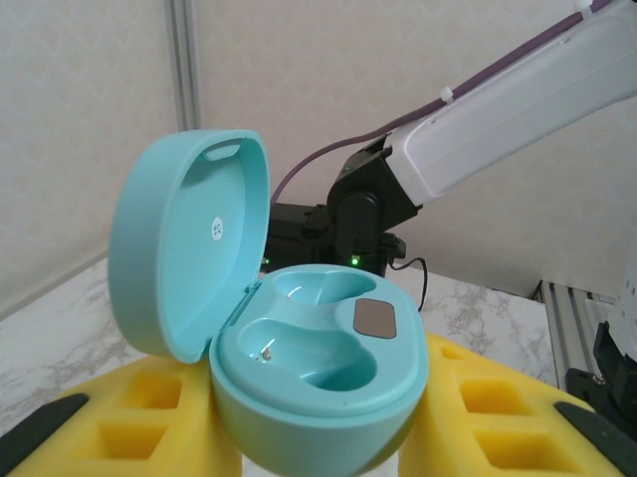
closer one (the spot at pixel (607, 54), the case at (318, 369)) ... the case at (318, 369)
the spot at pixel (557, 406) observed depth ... 5.9 cm
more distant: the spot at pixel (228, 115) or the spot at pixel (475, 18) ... the spot at pixel (228, 115)
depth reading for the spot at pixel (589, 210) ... 60.4 cm
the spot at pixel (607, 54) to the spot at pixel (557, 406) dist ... 26.1 cm
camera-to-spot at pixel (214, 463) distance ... 6.5 cm
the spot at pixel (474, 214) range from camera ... 67.7 cm
